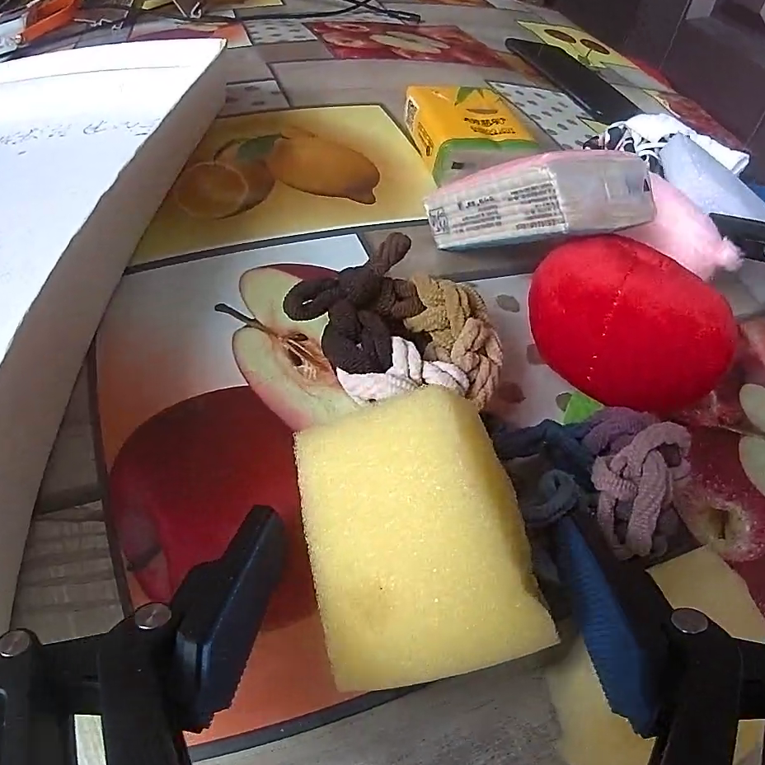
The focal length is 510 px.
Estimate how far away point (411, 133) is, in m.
0.240
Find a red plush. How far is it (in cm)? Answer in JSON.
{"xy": [638, 332], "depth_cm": 12.9}
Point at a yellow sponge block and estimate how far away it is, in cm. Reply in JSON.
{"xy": [418, 548], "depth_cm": 9.3}
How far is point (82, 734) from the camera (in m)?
0.080
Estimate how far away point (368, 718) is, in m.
0.101
